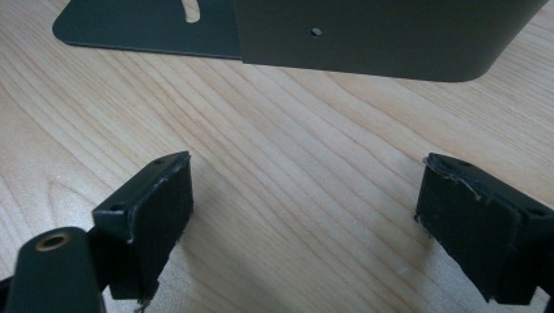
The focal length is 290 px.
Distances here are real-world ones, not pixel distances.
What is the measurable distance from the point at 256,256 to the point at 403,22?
3.99 inches

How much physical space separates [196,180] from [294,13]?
0.074 meters

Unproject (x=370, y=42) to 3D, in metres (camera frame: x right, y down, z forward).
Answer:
(0.039, -0.047, 0.116)

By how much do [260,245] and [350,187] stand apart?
0.039 meters

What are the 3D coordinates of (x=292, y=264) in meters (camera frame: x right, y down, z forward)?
(0.005, 0.035, 0.093)

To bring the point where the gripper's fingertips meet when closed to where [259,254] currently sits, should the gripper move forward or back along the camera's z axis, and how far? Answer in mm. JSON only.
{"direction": "back", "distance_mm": 18}

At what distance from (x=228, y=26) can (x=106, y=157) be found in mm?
85

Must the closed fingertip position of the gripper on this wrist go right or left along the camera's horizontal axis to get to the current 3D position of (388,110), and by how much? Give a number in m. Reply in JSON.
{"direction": "right", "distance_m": 0.039}

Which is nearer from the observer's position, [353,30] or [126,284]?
[126,284]

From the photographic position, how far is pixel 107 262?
61 mm

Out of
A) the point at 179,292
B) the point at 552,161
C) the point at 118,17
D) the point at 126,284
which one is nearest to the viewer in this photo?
the point at 126,284

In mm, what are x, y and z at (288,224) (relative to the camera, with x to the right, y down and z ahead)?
(4, 24, 98)

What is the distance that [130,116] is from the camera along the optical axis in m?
0.120

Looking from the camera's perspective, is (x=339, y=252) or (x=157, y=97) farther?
(x=157, y=97)

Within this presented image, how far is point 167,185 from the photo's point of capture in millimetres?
74

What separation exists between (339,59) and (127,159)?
0.098 m

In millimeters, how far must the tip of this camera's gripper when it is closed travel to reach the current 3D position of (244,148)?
23

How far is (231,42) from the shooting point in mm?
138

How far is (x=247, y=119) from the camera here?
11.9 cm

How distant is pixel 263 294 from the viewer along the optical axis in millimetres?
88

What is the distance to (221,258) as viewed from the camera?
9.3 cm

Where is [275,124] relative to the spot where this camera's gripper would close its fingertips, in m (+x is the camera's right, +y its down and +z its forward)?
(-0.009, -0.020, 0.005)

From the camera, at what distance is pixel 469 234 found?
65 millimetres

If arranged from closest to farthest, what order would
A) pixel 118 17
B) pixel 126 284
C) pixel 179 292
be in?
pixel 126 284 < pixel 179 292 < pixel 118 17

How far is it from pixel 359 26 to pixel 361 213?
72mm

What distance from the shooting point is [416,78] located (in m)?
0.129

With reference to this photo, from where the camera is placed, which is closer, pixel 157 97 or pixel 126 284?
pixel 126 284
